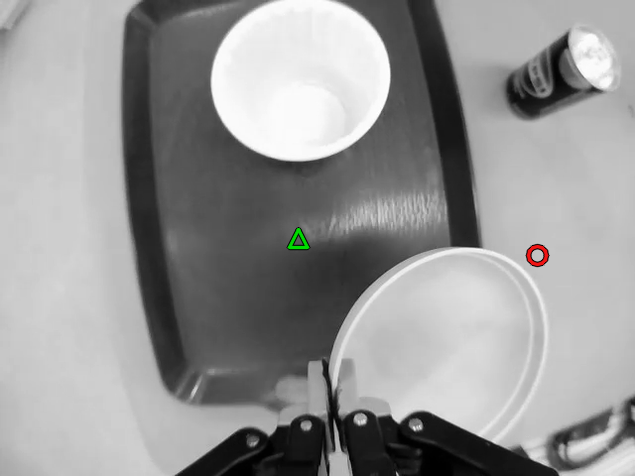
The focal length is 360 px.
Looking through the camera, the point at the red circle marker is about 317mm away.
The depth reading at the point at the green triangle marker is 294mm.
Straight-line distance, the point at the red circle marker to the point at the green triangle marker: 243mm.
